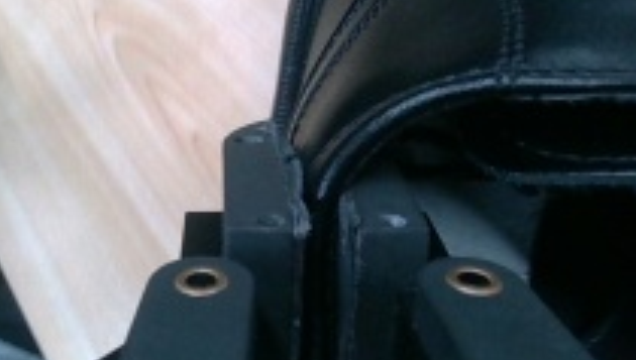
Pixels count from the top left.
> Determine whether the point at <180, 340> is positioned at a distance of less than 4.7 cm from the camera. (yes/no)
no
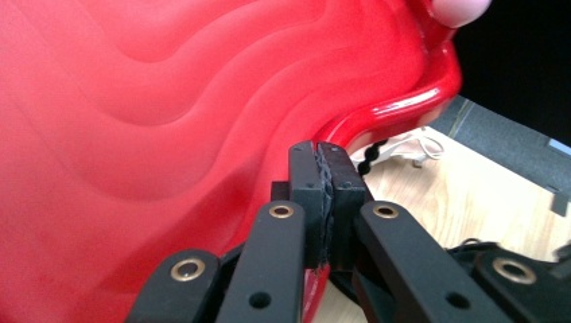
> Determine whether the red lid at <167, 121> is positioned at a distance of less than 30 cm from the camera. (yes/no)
yes
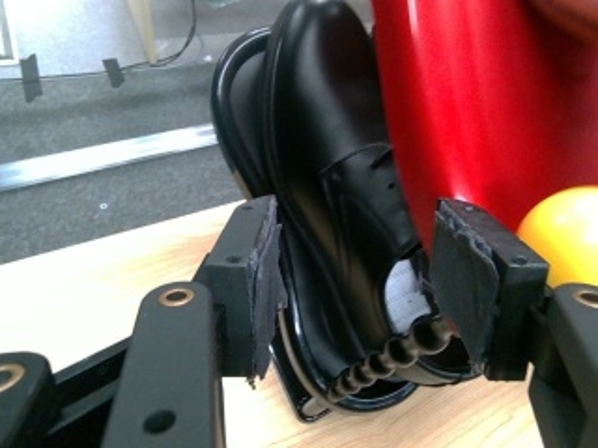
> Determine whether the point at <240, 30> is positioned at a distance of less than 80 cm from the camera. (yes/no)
no
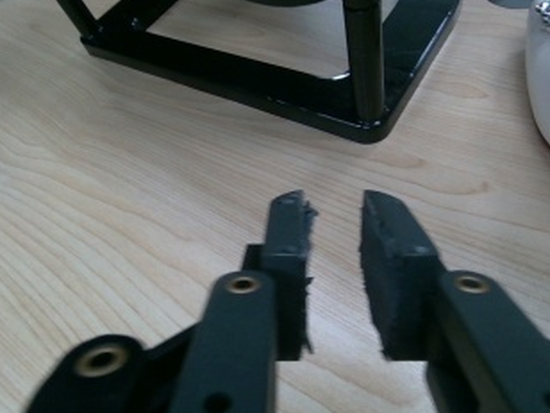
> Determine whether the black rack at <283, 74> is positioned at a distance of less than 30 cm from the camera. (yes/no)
yes
